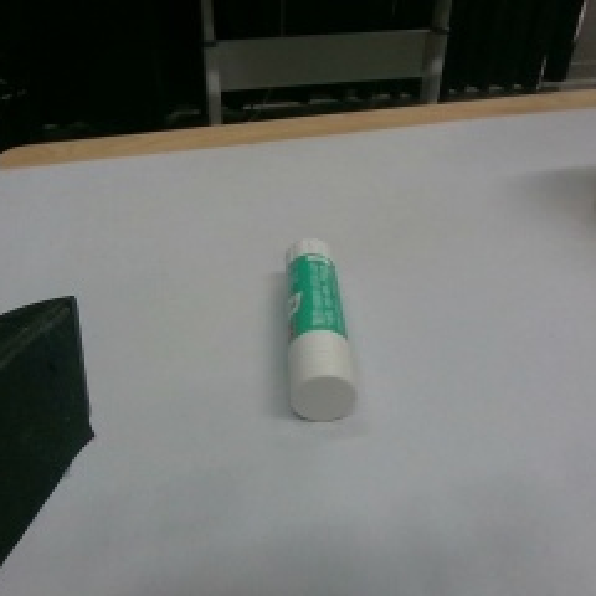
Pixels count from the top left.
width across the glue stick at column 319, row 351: 2.1 centimetres
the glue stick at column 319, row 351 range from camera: 20.9 centimetres
